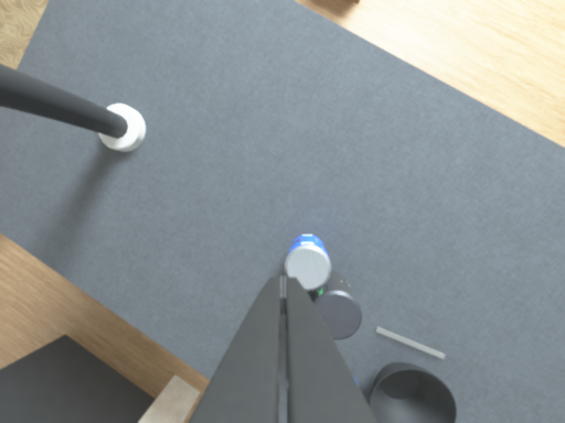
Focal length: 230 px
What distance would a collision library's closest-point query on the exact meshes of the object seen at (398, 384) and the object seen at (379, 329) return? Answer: roughly 30 mm
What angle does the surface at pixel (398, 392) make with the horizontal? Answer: roughly 0°
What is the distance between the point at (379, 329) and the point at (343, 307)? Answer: roughly 160 mm
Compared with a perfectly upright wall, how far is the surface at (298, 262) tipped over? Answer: roughly 90°
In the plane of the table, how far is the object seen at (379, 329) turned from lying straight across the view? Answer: roughly 20°
